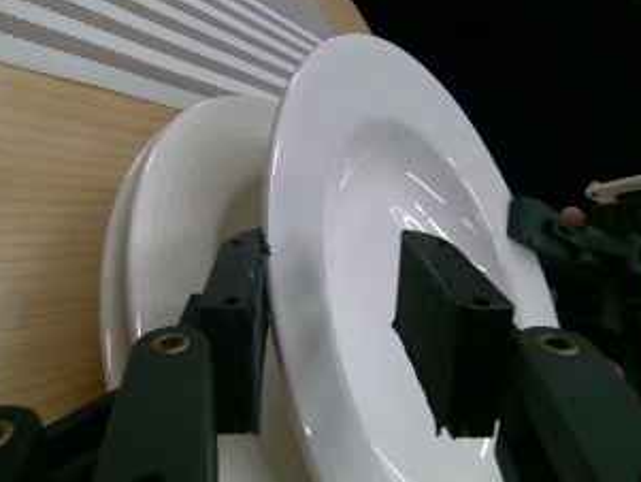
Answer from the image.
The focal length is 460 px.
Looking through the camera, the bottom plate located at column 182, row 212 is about 12.5 centimetres away.
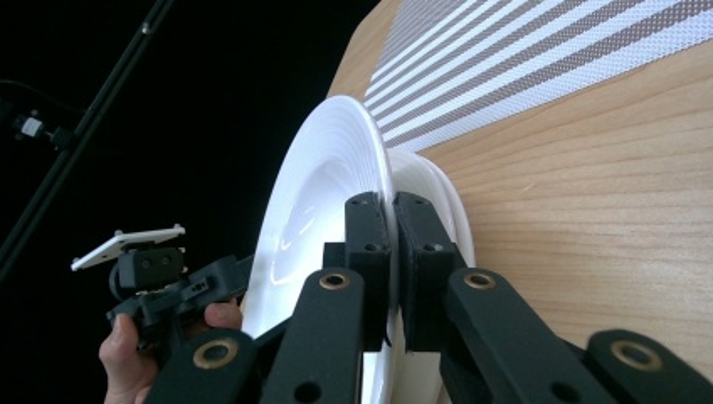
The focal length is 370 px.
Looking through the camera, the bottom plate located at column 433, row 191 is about 16.6 centimetres away.
